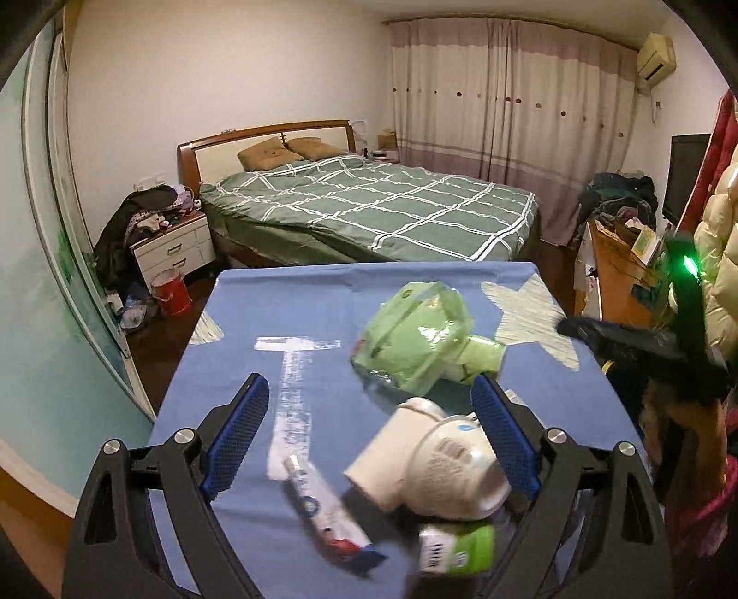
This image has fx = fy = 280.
Measured from the camera, the closer of the spot at pixel [360, 225] and the spot at pixel [177, 117] is the spot at pixel [360, 225].
The spot at pixel [463, 181] has a depth from the camera of 79.3 in.
The camera is separated from the spot at pixel [236, 428] by 3.2 in.
The spot at pixel [236, 428] and the spot at pixel [463, 181] sit about 91.7 in from each other.
